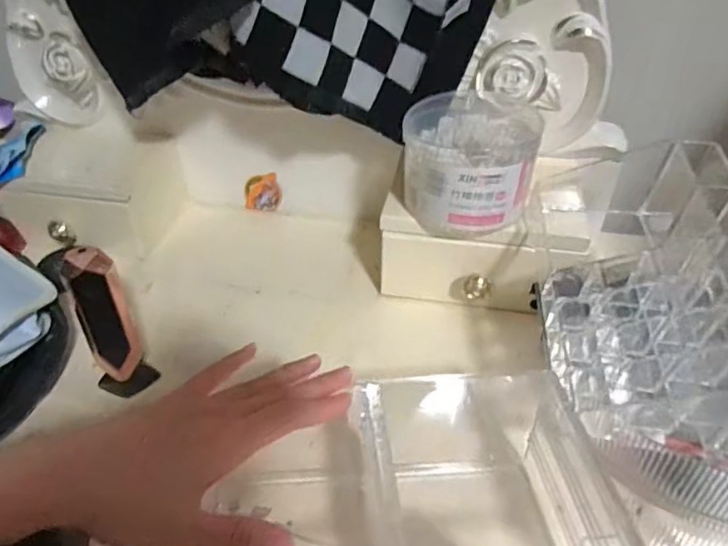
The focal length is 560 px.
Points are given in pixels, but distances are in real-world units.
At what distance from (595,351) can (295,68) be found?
32.1cm

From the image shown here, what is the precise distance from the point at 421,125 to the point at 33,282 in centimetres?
37.7

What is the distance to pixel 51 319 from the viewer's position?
49.0 centimetres

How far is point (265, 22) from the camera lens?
442 mm

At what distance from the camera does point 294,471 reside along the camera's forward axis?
1.387 ft

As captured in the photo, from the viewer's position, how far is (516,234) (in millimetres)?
509

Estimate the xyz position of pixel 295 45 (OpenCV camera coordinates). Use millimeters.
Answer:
(-59, -193, 456)

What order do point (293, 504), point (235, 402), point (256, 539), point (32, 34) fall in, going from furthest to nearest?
1. point (32, 34)
2. point (293, 504)
3. point (235, 402)
4. point (256, 539)

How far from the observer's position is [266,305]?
1.850 feet

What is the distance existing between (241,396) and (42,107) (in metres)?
0.523

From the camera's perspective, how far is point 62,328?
19.39 inches

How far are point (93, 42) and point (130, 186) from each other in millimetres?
186

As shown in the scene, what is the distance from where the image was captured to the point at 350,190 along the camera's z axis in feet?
2.159

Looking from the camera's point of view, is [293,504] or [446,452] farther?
[446,452]

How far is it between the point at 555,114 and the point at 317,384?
1.238ft

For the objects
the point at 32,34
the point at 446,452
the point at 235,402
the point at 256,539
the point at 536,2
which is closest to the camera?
the point at 256,539

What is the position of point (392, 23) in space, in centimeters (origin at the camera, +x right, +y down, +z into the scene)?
(2.4, -22.1, 48.7)

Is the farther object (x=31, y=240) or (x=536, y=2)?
(x=31, y=240)

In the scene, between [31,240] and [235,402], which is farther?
[31,240]

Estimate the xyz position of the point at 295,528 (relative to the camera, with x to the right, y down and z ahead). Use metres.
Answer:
(-0.049, 0.175, 0.387)

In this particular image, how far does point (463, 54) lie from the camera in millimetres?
508

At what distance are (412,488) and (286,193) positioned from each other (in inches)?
15.34

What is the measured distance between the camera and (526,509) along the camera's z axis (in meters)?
0.403
